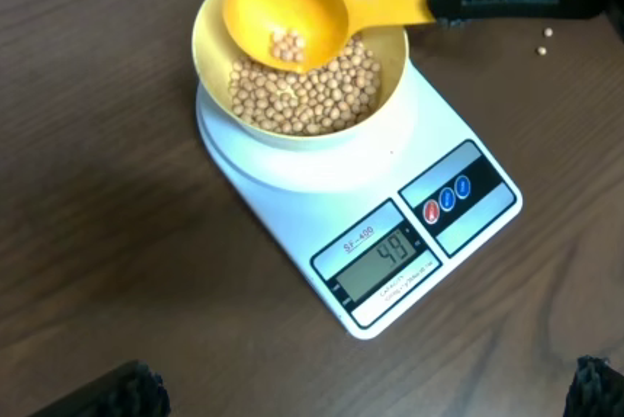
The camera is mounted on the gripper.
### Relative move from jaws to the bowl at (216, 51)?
Left by 8.9 centimeters, up by 4.4 centimeters, forward by 21.5 centimeters

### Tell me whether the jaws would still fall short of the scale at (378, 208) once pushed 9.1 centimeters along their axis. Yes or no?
Yes

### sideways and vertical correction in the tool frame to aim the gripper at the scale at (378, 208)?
Right by 0.4 centimeters, down by 5.0 centimeters

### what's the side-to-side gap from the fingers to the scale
Right by 0.4 centimeters

